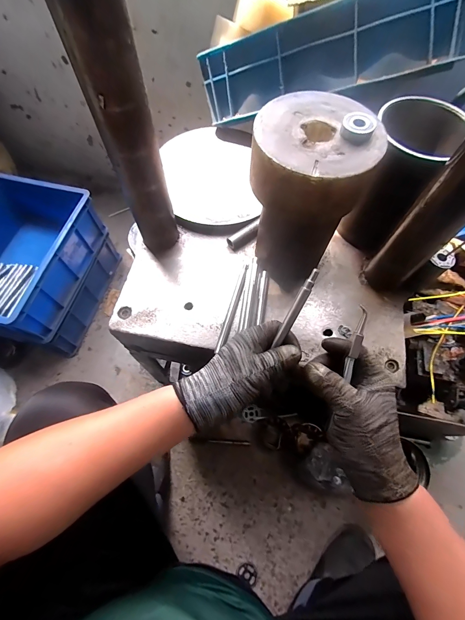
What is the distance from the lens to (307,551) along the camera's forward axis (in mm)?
687

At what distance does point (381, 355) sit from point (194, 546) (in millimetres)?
635

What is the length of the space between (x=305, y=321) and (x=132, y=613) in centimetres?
40.2

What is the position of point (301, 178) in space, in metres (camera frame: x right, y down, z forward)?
(0.071, -0.136, 0.299)

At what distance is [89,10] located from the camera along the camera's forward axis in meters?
0.233

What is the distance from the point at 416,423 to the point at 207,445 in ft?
1.999

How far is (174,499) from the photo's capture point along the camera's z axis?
0.724 meters

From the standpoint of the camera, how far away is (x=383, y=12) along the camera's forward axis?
43.0 centimetres

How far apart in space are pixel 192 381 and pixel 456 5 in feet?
2.031

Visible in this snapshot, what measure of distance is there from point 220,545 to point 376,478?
0.605 meters

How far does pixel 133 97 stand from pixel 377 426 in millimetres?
408

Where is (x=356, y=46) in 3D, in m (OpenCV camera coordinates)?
(0.197, -0.419, 0.460)

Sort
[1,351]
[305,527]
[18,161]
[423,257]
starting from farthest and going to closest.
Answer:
[18,161] > [1,351] > [305,527] > [423,257]

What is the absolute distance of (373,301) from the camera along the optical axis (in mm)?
479

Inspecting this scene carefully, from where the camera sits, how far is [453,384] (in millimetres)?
524

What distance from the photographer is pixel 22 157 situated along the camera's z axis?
108.8cm

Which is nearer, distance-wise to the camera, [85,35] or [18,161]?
[85,35]

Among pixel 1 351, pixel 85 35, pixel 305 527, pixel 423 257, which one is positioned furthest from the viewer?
pixel 1 351

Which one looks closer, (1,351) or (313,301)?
(313,301)

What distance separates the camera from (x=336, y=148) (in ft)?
1.029

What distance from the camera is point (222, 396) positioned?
0.982 feet

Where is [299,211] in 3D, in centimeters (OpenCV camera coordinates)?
(7.7, -11.4, 33.4)

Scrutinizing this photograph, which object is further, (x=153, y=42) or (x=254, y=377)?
(x=153, y=42)
